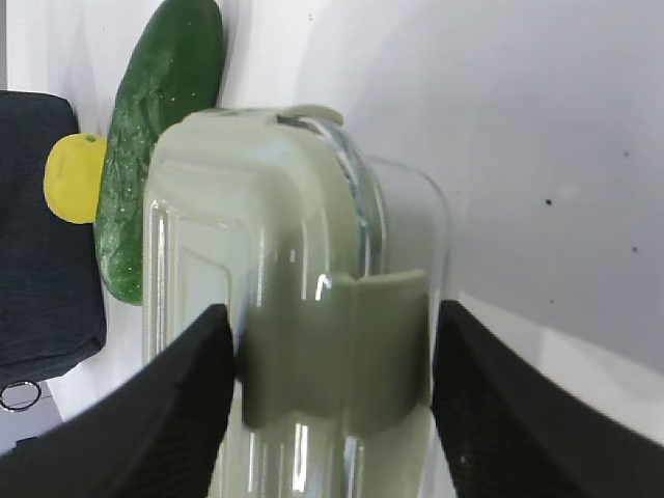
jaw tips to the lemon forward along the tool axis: 9.6 in.
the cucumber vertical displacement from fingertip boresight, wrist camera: 1.5 in up.
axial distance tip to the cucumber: 5.8 in.
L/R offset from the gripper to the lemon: 6.7 in left.
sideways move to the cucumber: 2.8 in left.
